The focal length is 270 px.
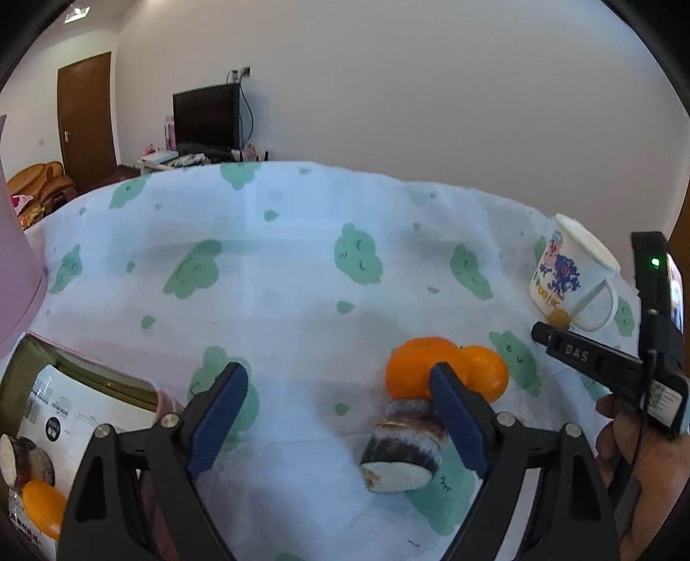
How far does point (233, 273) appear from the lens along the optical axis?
0.667 ft

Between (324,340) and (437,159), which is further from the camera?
(437,159)

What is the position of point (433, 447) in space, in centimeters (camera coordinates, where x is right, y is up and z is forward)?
(4.1, -6.6, 9.5)

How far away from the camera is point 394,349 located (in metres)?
0.174

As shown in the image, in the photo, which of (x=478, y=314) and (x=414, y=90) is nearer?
(x=478, y=314)

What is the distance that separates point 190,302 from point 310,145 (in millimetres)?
1339

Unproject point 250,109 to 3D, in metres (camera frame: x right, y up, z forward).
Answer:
(-0.530, 1.127, 1.258)

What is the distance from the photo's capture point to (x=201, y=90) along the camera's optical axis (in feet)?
3.778

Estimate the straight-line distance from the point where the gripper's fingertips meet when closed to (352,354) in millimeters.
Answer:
38

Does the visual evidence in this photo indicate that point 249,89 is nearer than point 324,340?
No

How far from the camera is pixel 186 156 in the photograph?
1.455m

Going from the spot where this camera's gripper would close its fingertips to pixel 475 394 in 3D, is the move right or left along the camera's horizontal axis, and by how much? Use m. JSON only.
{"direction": "right", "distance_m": 0.052}

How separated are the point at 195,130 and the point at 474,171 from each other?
1.755 m

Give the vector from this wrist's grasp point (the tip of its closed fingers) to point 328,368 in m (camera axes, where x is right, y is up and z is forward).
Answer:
(-0.005, -0.010, 0.027)

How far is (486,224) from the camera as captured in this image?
26.9 cm

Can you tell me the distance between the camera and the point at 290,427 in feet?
0.416

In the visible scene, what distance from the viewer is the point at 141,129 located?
6.121 ft

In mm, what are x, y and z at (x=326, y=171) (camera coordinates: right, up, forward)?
(-12, 123, 244)

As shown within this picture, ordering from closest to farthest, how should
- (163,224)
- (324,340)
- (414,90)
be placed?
1. (324,340)
2. (163,224)
3. (414,90)

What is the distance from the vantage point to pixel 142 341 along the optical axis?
0.147 metres

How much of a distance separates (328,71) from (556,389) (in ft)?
4.706

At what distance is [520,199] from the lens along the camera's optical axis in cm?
89.3

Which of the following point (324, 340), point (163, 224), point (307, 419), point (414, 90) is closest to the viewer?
point (307, 419)

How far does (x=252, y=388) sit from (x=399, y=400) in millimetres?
82

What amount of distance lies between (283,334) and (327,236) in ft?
0.351

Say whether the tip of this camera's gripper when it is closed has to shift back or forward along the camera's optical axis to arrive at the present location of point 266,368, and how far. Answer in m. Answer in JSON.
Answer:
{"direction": "forward", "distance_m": 0.020}

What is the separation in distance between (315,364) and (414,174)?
1167 mm
